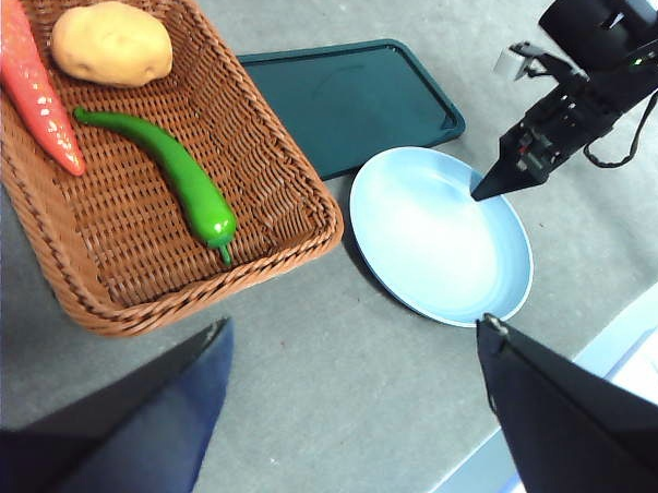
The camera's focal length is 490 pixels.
### If only the right half of the picture were kept, would the orange carrot at (33, 91) be cropped out?
yes

### Would the claim 'the glossy green pepper at (190, 178) sits to the left of the orange carrot at (33, 91) from the camera's view' be a mistake?
yes

